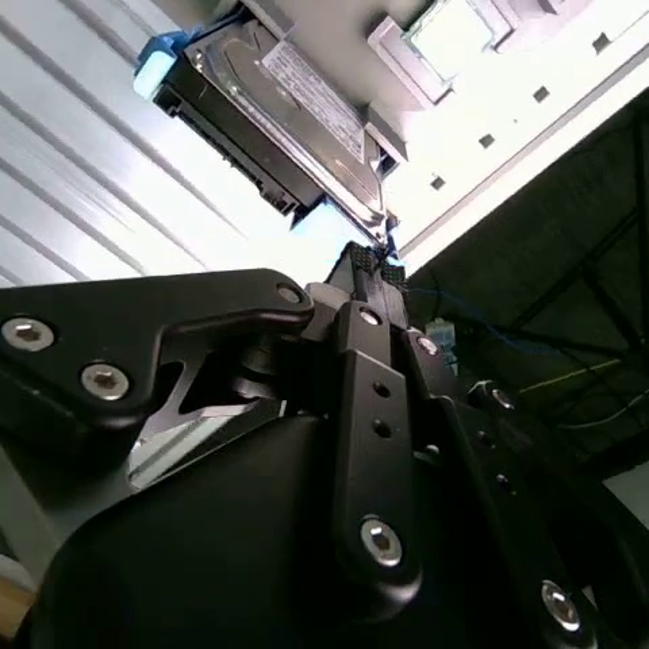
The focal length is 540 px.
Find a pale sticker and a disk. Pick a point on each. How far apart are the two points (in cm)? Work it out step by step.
Pale sticker: pixel (321, 99), depth ≈ 25.8 cm
Disk: pixel (257, 119), depth ≈ 18.5 cm
Offset across the image ≈ 4.2 cm
Depth offset = 25.8 − 18.5 = 7.3 cm
Distance = √(offset across the image² + depth offset²) = √(4.2² + 7.3²) = 8.4 cm
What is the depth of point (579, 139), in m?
0.331
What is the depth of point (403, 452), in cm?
8.2
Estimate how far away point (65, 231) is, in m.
0.383
